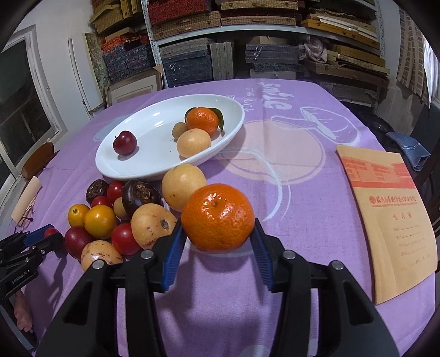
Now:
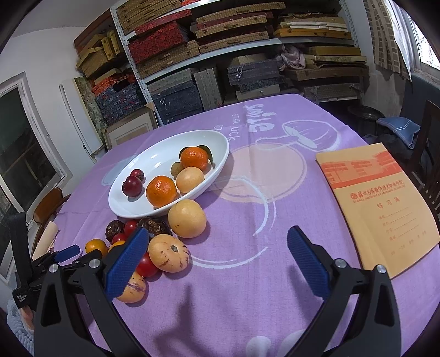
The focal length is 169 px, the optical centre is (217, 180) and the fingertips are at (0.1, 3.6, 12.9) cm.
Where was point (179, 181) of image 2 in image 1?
[181, 142]
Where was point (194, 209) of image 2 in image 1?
[196, 177]
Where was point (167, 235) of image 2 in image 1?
[157, 205]
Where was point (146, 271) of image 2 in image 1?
[126, 248]
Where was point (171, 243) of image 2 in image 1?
[161, 218]
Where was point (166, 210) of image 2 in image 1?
[161, 174]
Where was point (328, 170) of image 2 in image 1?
[348, 166]
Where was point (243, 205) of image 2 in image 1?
[253, 183]
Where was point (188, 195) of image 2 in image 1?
[190, 160]
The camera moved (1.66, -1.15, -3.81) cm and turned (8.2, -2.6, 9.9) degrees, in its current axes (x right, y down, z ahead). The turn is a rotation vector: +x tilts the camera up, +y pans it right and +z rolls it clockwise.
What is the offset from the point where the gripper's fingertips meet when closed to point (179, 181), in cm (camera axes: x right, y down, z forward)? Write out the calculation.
Same point in image 1: (181, 142)
Lens distortion: small
Corrected for the turn = (181, 142) rotated by (-8.2, 2.6, -9.9) degrees = (186, 173)
Disparity in y = 173 - 181 = -8 px, too small to triangulate
Estimated depth ~ 24.9 cm
Right of the camera = (x - centre x) * depth / focal length = (179 - 217) * 24.9 / 169 = -5.6 cm
Down from the camera = (y - centre y) * depth / focal length = (181 - 180) * 24.9 / 169 = 0.1 cm
From the fingertips = (right, down, depth) - fingertips = (-5.6, 0.1, 24.9) - (0.1, 3.6, 12.9) = (-5.7, -3.5, 12.0) cm
If I closed now, would that point be between the fingertips? no
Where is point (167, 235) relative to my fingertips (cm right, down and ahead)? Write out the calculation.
Same point in image 1: (157, 205)
Lens distortion: small
Corrected for the turn = (157, 205) rotated by (-8.2, 2.6, -9.9) degrees = (171, 239)
Disparity in x = 171 - 167 = 4 px, too small to triangulate
Estimated depth ~ 17.4 cm
Right of the camera ~ -5.5 cm
Down from the camera ~ 6.0 cm
From the fingertips = (right, down, depth) - fingertips = (-5.5, 6.0, 17.4) - (0.1, 3.6, 12.9) = (-5.6, 2.4, 4.5) cm
If I closed now, would that point be between the fingertips? no
